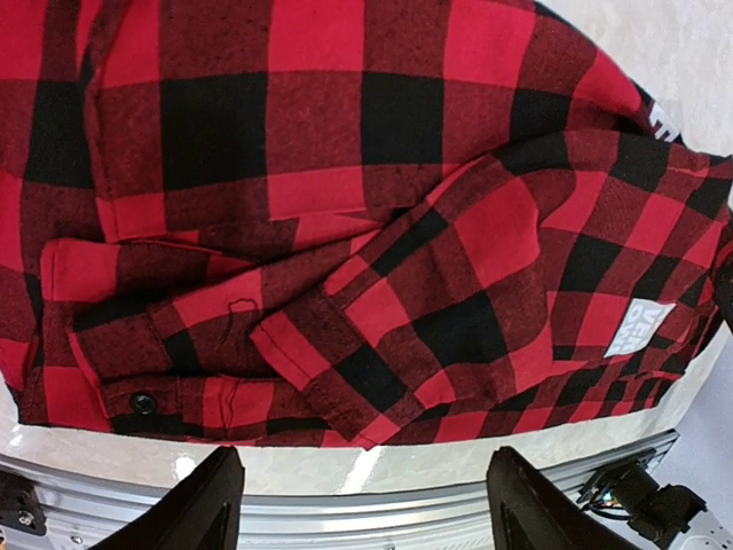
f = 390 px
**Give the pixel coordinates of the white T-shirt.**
not in view

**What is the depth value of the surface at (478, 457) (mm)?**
284

